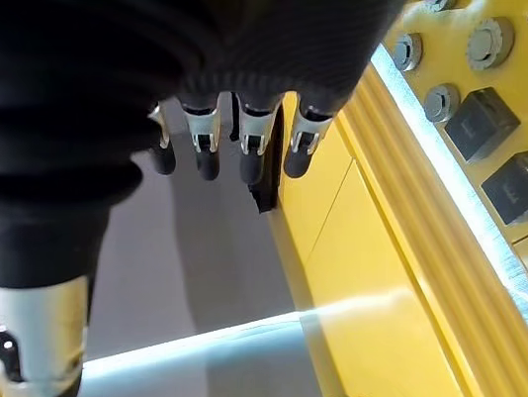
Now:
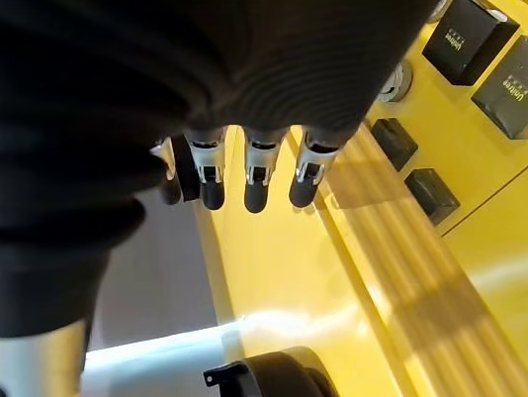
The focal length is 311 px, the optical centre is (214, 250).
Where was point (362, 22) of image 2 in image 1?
on the gripper
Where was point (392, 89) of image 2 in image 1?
[487, 56]
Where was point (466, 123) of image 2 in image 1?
out of view
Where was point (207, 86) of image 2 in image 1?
on the gripper
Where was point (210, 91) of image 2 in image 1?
on the gripper
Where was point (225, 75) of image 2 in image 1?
on the gripper
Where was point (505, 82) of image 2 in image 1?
out of view
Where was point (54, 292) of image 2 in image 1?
on the gripper
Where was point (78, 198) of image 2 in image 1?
on the gripper
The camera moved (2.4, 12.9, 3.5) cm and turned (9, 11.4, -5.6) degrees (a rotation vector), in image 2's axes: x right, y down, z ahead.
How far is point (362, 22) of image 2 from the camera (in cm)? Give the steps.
In image 1: it moves with the camera, so can't triangulate
Depth ≈ 6.6 cm
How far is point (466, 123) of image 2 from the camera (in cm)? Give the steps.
In image 1: out of view, so can't triangulate
Depth ≈ 54.2 cm
